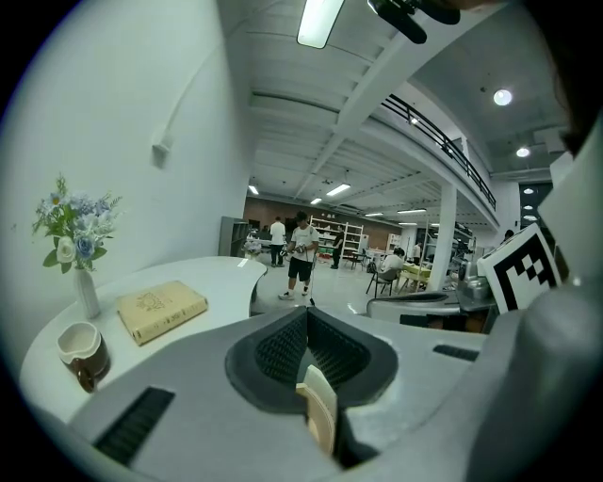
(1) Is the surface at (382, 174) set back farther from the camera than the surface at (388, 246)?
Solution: No
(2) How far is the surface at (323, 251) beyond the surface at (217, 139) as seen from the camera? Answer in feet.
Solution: 13.4 feet
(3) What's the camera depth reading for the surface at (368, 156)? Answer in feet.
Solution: 7.8 feet
